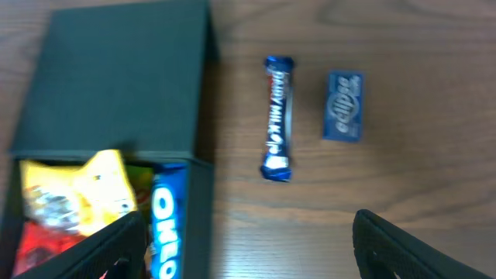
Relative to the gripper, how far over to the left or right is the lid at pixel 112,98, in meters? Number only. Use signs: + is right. -0.135
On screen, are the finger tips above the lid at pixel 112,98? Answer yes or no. no
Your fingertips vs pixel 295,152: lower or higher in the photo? lower
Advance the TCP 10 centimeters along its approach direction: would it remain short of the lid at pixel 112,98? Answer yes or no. yes
